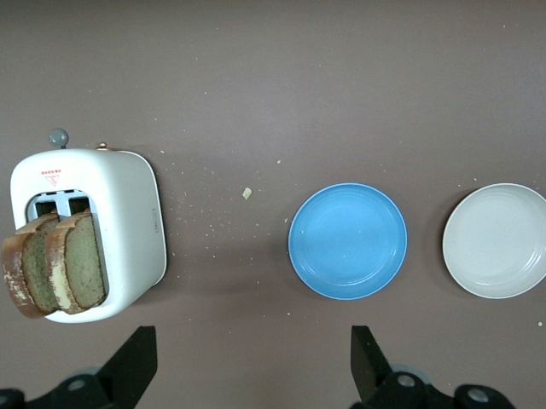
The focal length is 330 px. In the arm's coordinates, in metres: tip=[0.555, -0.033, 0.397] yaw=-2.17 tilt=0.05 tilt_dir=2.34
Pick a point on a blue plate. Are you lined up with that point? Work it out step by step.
Blue plate: pixel (347, 238)
Spot straight below the gripper: (272, 212)
Offset right in the picture ≈ 0.129 m
Offset up in the picture ≈ -0.045 m
Picture right, in the arm's axes = (cos(yaw), sin(yaw)) = (cos(-2.17), sin(-2.17)) = (-0.564, -0.826)
Picture up, in the arm's axes = (-sin(yaw), cos(yaw)) = (0.826, -0.564)
Move = offset right · picture right + offset up · picture up = 0.129 · (-0.564, -0.826) + (-0.045) · (0.826, -0.564) = (-0.110, -0.081) m
Goal = tip + move = (0.555, -0.033) + (-0.110, -0.081) = (0.445, -0.114) m
Length of the move = √((-0.110)² + (-0.081)²) = 0.137 m
Lined up (within 0.02 m)? 0.137 ≥ 0.02, so no
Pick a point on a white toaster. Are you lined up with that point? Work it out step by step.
White toaster: pixel (107, 181)
Spot straight below the gripper: (272, 212)
Offset right in the picture ≈ -0.198 m
Offset up in the picture ≈ 0.065 m
Picture right, in the arm's axes = (cos(yaw), sin(yaw)) = (cos(-2.17), sin(-2.17)) = (-0.564, -0.826)
Picture up, in the arm's axes = (-sin(yaw), cos(yaw)) = (0.826, -0.564)
Move = offset right · picture right + offset up · picture up = -0.198 · (-0.564, -0.826) + 0.065 · (0.826, -0.564) = (0.165, 0.127) m
Goal = tip + move = (0.555, -0.033) + (0.165, 0.127) = (0.720, 0.094) m
Length of the move = √(0.165² + 0.127²) = 0.208 m
Lined up (within 0.02 m)? 0.208 ≥ 0.02, so no
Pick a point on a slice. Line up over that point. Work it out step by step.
Slice: pixel (23, 249)
Spot straight below the gripper: (272, 212)
Offset right in the picture ≈ -0.256 m
Offset up in the picture ≈ -0.001 m
Picture right, in the arm's axes = (cos(yaw), sin(yaw)) = (cos(-2.17), sin(-2.17)) = (-0.564, -0.826)
Picture up, in the arm's axes = (-sin(yaw), cos(yaw)) = (0.826, -0.564)
Move = offset right · picture right + offset up · picture up = -0.256 · (-0.564, -0.826) + (-0.001) · (0.826, -0.564) = (0.144, 0.212) m
Goal = tip + move = (0.555, -0.033) + (0.144, 0.212) = (0.699, 0.179) m
Length of the move = √(0.144² + 0.212²) = 0.256 m
Lined up before moving (within 0.02 m)? 0.256 ≥ 0.02, so no
